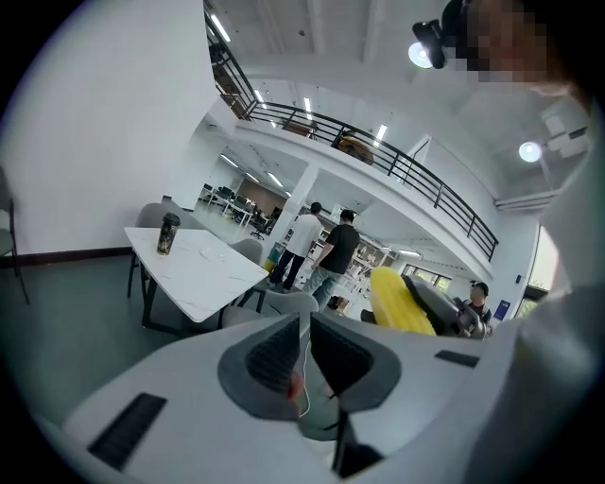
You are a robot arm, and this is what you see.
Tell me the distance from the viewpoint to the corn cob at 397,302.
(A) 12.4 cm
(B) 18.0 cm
A
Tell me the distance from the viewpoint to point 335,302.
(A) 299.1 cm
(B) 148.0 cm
A
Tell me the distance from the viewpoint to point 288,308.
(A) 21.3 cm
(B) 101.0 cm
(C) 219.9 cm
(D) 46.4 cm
B
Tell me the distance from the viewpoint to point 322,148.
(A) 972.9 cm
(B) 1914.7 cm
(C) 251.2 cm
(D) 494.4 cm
C
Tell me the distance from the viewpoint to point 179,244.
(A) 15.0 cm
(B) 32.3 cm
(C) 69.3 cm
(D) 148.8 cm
C
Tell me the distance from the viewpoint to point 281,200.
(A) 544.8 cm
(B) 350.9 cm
A
